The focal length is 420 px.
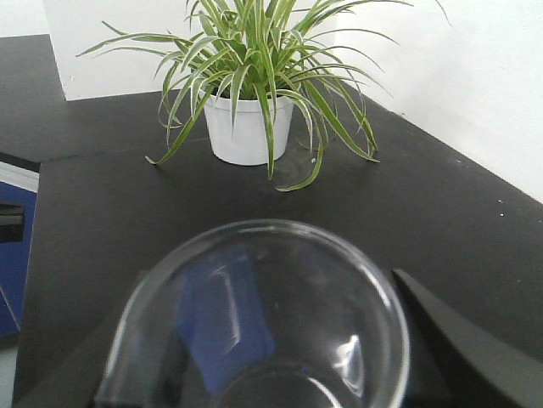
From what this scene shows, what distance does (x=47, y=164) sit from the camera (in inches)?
30.43

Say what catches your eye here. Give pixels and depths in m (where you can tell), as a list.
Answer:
- beaker (280, 256)
- white pot (250, 127): 0.702 m

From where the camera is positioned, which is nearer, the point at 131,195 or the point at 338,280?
the point at 338,280

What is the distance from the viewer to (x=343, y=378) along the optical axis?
0.110 metres

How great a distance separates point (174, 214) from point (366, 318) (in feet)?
1.901

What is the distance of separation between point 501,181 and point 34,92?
111.4 cm

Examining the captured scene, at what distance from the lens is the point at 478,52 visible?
0.731 m

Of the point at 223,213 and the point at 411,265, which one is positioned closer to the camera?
the point at 411,265

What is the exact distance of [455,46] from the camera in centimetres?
77.7

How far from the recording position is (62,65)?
95.4cm

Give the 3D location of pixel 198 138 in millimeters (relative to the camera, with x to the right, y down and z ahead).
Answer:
(-154, -111, 887)

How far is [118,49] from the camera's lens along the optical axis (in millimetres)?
948

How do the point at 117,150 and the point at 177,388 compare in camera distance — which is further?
the point at 117,150

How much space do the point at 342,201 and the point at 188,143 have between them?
0.351 m

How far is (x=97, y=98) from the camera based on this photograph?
1058 mm

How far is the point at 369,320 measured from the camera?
108mm

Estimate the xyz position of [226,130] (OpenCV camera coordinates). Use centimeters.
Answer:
(-7.7, -10.3, 71.7)

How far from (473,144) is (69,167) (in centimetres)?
73.3
